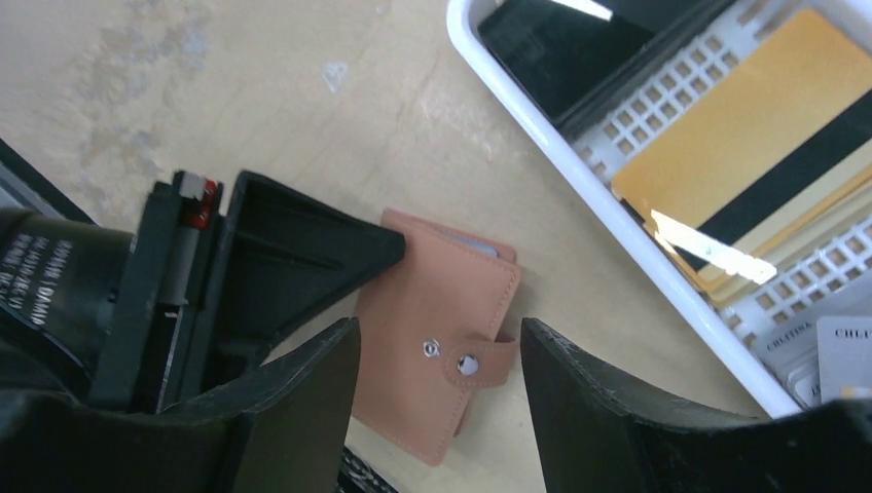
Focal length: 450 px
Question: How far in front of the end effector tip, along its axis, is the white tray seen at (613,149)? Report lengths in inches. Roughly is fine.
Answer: 3in

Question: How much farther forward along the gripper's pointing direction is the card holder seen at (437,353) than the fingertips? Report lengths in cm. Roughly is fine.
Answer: 3cm

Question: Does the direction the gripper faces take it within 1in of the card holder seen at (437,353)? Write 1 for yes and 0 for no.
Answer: 0

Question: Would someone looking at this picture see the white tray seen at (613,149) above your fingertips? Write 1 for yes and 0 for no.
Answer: 1

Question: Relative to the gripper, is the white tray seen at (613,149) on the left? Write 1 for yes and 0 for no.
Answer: 0

